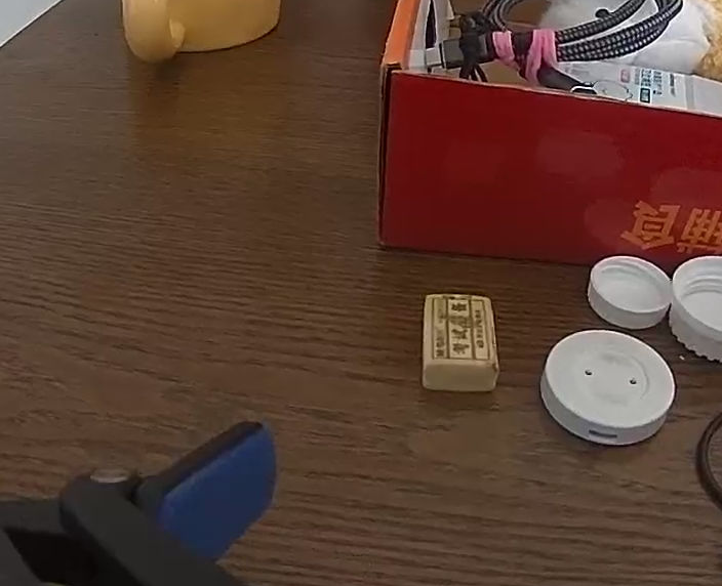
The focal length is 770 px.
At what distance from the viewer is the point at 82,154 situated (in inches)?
12.94

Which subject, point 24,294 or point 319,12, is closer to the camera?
point 24,294

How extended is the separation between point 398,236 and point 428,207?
0.017 metres

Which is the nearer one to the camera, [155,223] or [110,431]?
[110,431]

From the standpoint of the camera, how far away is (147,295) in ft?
0.855

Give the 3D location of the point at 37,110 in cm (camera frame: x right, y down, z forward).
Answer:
(-16.8, -8.8, 35.9)

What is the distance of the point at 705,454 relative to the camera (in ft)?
0.682

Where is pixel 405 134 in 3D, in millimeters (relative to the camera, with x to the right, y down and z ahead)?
(14, -51, 244)

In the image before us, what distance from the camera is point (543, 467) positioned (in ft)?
0.684

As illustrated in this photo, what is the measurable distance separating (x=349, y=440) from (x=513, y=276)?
0.092 metres

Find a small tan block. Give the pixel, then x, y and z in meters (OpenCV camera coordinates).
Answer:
[460, 342], at (0.030, 0.015, 0.228)

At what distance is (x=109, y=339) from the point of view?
245 mm

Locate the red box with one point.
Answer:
(628, 181)

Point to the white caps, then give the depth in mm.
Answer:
[719, 298], 241 mm

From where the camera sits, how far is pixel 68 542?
0.090 m

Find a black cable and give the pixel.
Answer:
(705, 473)

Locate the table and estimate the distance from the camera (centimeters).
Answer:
[64, 274], 26.8 centimeters

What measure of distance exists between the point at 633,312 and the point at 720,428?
1.96 inches

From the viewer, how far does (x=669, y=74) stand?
0.998 ft

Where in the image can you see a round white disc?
[608, 384]

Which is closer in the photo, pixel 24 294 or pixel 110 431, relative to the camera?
pixel 110 431

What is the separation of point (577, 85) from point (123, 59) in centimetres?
25.5

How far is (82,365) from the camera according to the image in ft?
0.773
